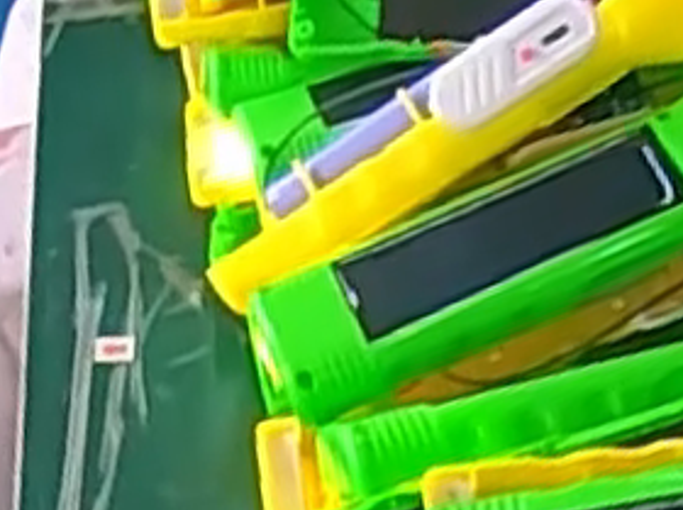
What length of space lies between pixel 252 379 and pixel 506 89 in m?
0.123

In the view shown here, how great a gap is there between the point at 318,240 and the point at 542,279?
0.062 meters

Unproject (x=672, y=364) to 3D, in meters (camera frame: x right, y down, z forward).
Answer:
(0.082, 0.027, 0.413)

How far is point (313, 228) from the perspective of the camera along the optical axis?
1.462ft

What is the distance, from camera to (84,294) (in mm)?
527

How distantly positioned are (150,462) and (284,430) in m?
0.043

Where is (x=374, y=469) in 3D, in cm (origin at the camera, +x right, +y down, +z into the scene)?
(0.8, 5.1, 40.1)

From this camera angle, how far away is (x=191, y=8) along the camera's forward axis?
54.7 cm

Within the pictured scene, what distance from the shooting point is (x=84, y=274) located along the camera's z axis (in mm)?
530

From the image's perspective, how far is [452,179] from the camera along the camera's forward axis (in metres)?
0.446

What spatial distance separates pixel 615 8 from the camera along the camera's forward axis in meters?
0.429

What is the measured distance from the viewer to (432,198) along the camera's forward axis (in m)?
0.450

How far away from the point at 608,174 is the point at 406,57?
7.3 cm

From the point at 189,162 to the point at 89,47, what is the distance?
0.305ft

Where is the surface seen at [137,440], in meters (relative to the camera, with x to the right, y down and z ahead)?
(-0.060, 0.055, 0.493)

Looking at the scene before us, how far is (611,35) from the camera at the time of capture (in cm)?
43.3

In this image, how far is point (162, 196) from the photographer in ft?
1.792
